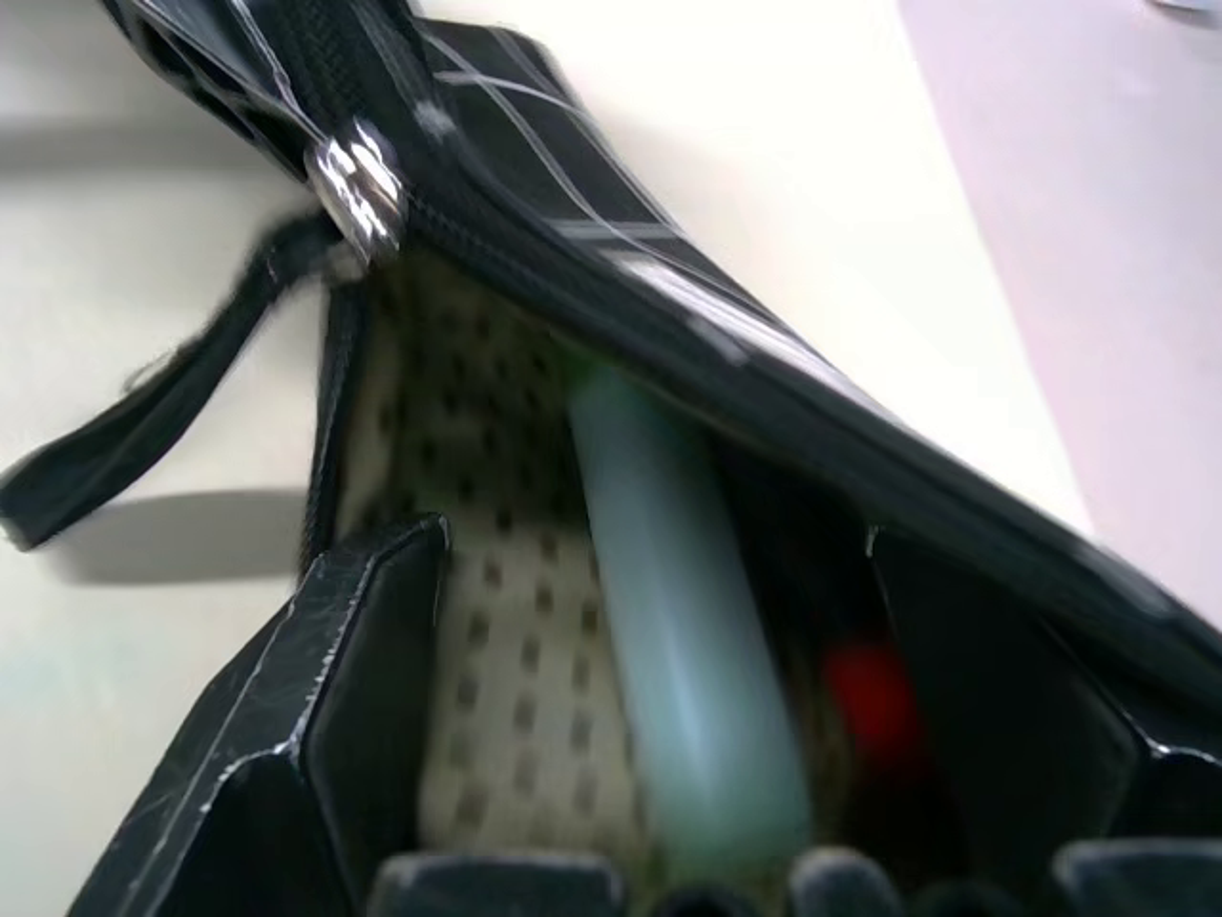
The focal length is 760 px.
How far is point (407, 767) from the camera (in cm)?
8.1
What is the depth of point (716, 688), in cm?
9.0
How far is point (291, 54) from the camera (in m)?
0.085
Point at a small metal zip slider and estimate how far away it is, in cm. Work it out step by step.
Location: (354, 172)
Opposite edges: (342, 133), (382, 258)
Span in pixels = sqrt((382 - 342)^2 + (258 - 133)^2) = 131 px
Real span: about 1.5 cm
Depth = focal length * real span / span in pixels = 760 * 1.5 / 131 = 8.7 cm
